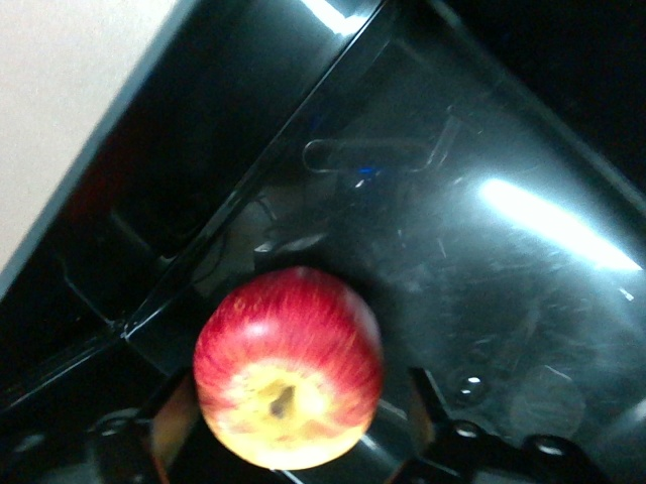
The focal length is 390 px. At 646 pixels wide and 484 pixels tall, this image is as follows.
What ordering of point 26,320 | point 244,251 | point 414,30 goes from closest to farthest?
point 26,320 → point 414,30 → point 244,251

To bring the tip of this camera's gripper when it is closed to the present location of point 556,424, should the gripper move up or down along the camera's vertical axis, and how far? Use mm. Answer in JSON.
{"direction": "down", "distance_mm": 23}

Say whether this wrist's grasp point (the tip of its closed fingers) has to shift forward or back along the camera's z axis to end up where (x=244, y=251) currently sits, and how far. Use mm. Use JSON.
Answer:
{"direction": "forward", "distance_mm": 22}

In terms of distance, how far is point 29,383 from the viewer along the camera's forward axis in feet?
0.52

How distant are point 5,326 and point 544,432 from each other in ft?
0.72

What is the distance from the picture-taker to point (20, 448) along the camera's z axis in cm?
9.8

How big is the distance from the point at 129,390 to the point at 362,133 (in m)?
0.16

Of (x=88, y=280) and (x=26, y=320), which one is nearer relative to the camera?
(x=26, y=320)

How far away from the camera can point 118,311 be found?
0.20 meters

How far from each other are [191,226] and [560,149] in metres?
0.17

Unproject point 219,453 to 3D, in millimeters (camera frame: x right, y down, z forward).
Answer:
(-55, 107, 201)

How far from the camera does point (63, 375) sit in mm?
170

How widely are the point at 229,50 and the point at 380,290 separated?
0.410 feet

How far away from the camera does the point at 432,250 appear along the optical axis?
17.5 cm

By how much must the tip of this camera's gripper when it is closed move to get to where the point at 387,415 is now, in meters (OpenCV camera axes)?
(0.041, 0.024, 0.033)

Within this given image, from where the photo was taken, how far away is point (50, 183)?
19.6 centimetres

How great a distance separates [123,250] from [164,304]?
0.108ft

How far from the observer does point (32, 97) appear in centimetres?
18.8

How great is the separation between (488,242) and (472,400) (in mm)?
79

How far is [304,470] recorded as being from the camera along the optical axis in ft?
0.69

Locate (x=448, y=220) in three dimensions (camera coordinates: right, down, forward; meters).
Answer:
(0.053, -0.011, 0.171)

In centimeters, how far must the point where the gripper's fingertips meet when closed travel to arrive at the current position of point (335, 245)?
6.6

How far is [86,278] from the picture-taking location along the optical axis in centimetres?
19.1

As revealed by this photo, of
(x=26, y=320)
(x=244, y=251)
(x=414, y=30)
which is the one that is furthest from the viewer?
(x=244, y=251)

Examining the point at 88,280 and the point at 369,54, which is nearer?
the point at 369,54

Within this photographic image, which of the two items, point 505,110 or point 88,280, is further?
point 88,280

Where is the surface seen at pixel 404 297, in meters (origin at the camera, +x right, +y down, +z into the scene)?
(0.036, 0.024, 0.181)
